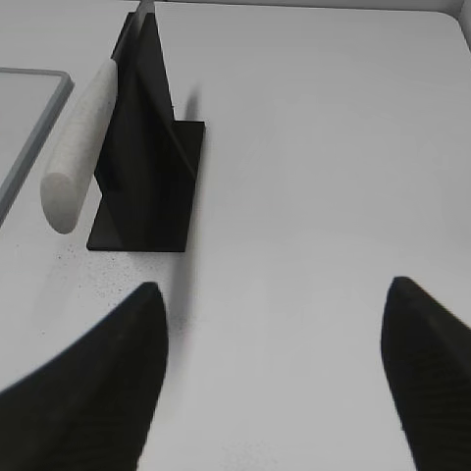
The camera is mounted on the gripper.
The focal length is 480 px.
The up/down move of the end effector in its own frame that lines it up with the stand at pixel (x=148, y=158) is 1.7 inches down.
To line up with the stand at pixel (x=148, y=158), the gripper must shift left.
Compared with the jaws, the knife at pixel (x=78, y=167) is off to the left.
